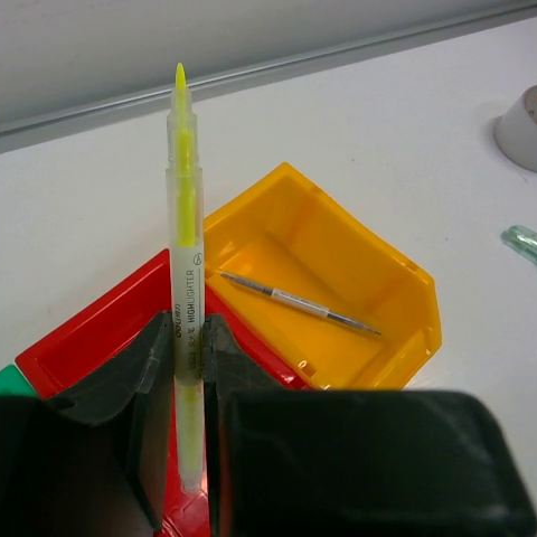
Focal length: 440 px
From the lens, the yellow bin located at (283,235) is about 37.9cm away.
